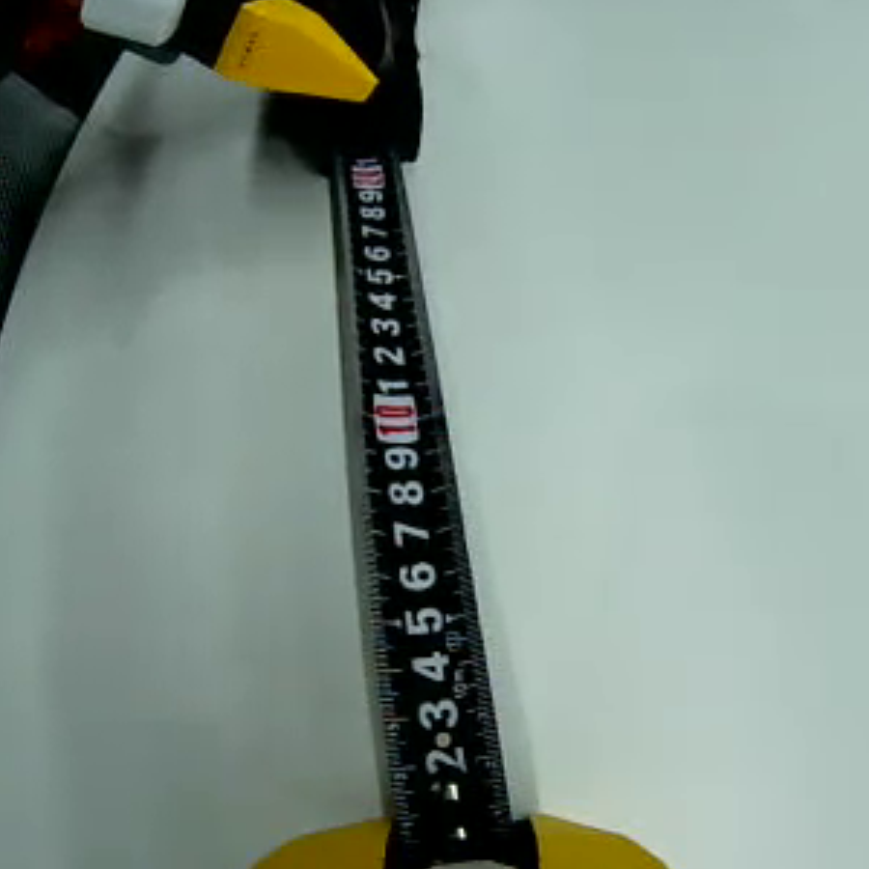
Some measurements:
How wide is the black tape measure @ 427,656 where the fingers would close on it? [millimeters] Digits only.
22
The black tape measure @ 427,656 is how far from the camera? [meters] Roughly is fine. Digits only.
0.12
